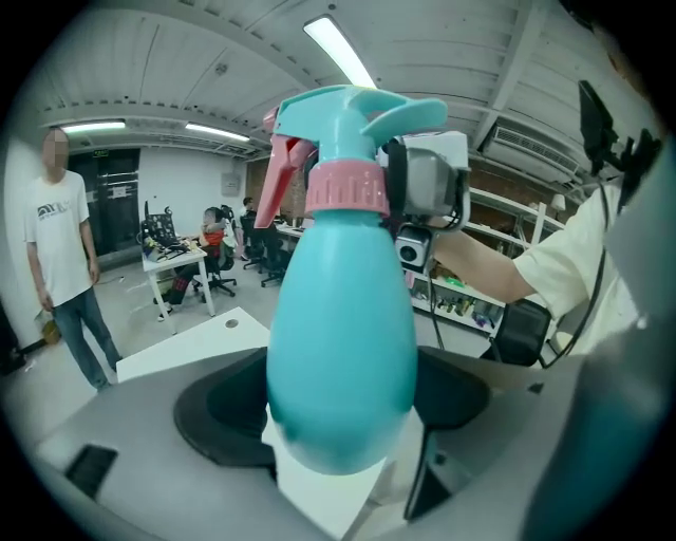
which is deeper the spot at column 243, row 299 or the spot at column 205, row 218
Reply in plain English.
That's the spot at column 243, row 299.
Relative to the spot at column 237, row 295, how far back does the spot at column 247, row 281 sit? Measure in metres. Reply in plain English.
The spot at column 247, row 281 is 0.42 meters farther back.
What's the range from the camera to the spot at column 244, row 295? Measure in metres. Reply in plain English.
Maybe 2.17 meters.
The spot at column 243, row 299 is how far from the spot at column 223, row 235? Measure in metres. Reply in plain English.
About 0.93 meters, straight-line.
In three-dimensional space, how far apart are the spot at column 247, row 281 and the spot at column 205, row 218? Measure in metres. Reply in plain English.
approx 1.29 meters
Where along the depth axis is the spot at column 246, row 298, counting from the camera? Measure in metres. Reply in plain English.
Approximately 2.11 meters.
Tell me the distance between the camera and the spot at column 223, row 235. Measure in metres. Reply in plain English.
I'd estimate 1.73 meters.
Please estimate how far the spot at column 244, row 295 lies from the spot at column 246, row 298. Measure in metres. Reply in plain English.
They're about 0.10 meters apart.
